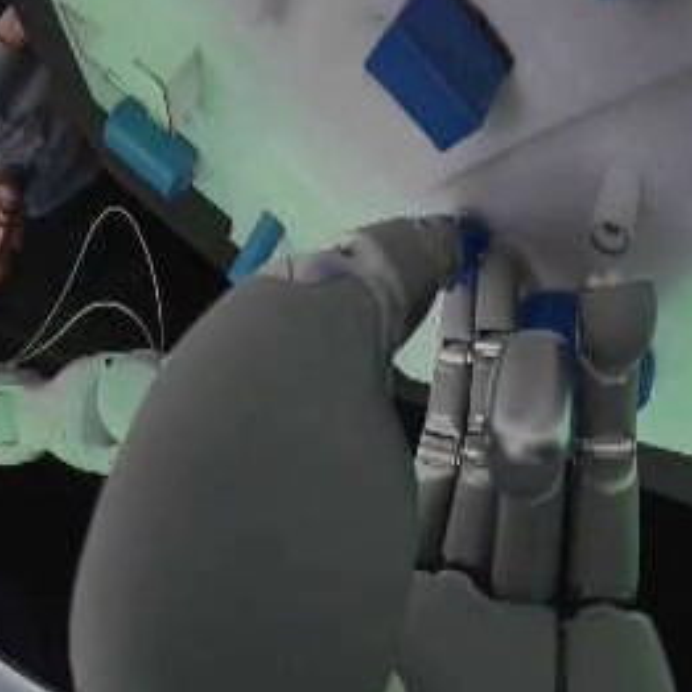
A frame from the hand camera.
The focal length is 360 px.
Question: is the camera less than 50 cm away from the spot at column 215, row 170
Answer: yes

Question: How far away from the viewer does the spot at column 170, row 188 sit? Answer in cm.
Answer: Somewhere near 21 cm.

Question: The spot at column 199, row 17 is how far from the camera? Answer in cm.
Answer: It's about 10 cm away.

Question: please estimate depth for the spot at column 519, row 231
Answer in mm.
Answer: 102 mm.

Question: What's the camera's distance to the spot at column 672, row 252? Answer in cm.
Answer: 7 cm from the camera.

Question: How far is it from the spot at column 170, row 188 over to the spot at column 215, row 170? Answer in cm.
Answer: About 3 cm apart.

